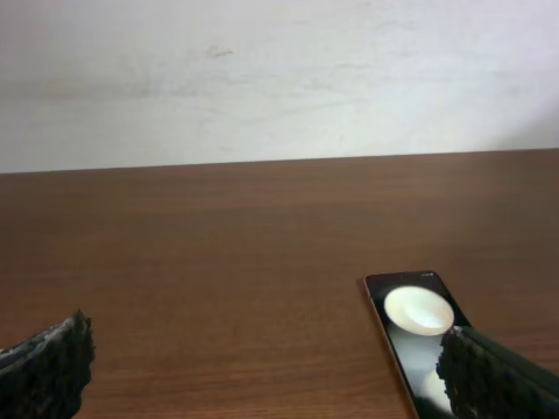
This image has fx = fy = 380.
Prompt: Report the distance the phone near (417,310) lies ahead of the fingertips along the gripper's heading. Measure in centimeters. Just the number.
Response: 18.1

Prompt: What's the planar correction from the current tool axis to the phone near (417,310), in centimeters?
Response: 12.3 right, then 14.6 down

